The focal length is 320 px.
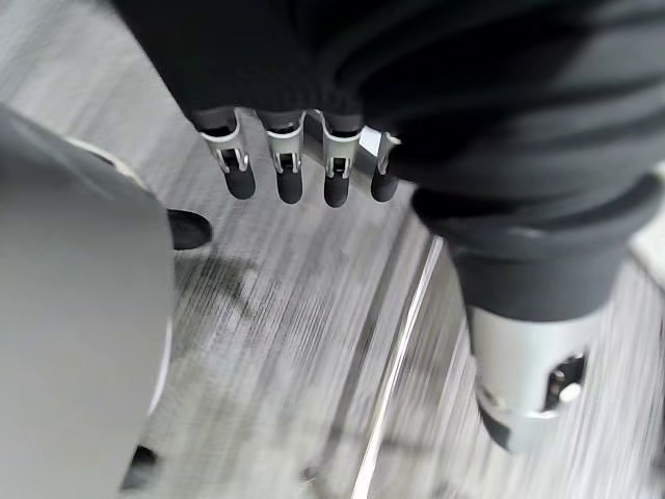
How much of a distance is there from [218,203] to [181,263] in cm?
11.9

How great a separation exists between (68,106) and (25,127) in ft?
1.615

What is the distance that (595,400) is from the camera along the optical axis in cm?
109.4

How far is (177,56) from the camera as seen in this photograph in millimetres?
72

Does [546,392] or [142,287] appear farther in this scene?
[142,287]

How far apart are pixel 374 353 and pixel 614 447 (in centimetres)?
110.6

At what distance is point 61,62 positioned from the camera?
467 millimetres

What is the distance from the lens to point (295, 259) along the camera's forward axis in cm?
62.0

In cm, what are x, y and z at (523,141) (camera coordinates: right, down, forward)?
(2.5, -1.7, 4.4)

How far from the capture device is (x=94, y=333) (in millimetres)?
108

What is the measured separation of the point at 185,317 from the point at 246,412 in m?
0.198

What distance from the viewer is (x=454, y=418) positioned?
802 millimetres

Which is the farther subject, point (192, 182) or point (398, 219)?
point (398, 219)

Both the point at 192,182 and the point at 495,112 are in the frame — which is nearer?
the point at 495,112

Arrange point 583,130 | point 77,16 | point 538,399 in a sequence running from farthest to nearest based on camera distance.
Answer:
1. point 77,16
2. point 538,399
3. point 583,130

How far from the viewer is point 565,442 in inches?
39.72

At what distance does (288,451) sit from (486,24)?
684mm

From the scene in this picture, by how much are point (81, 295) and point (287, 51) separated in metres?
0.098

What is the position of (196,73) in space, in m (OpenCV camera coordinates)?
(-0.033, -0.046, 0.077)

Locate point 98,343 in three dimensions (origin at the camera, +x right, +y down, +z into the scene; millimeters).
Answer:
(-80, 25, 109)

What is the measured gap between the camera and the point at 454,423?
0.799 metres

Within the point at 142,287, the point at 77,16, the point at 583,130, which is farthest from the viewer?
the point at 77,16

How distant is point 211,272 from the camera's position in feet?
1.807
